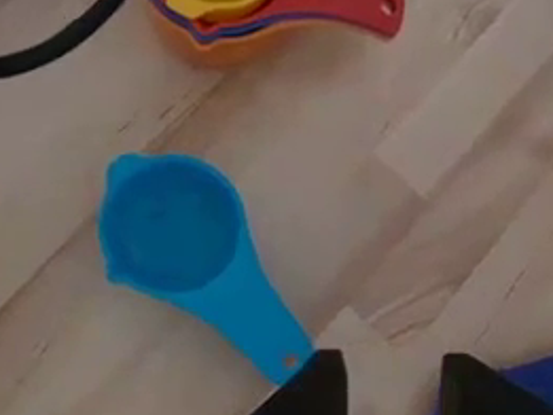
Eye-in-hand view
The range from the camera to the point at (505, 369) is 15 in.
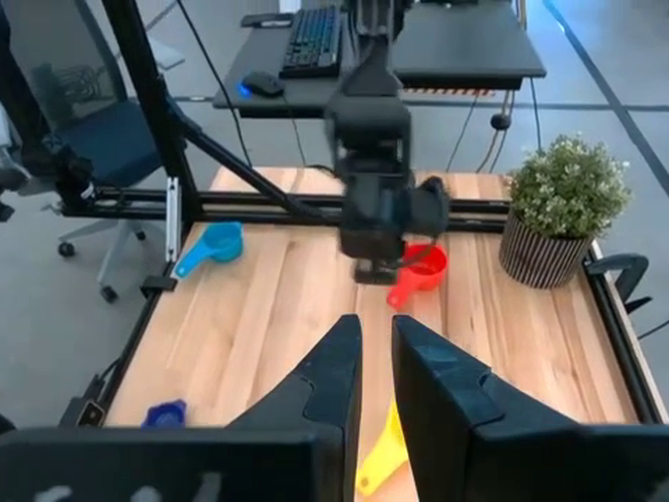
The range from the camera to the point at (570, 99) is 119 in.
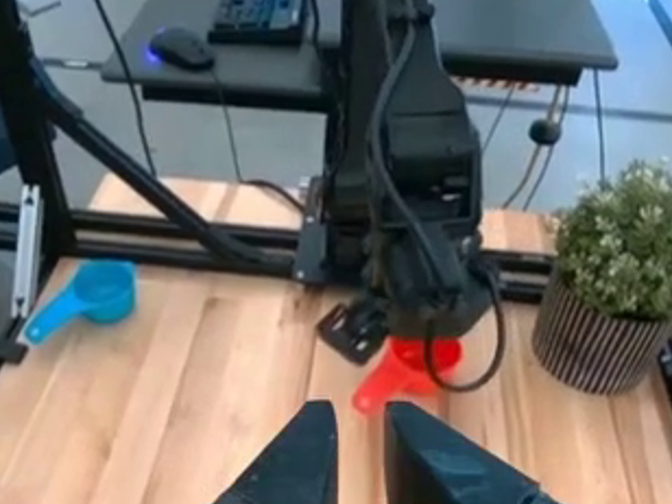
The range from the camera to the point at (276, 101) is 44 in.
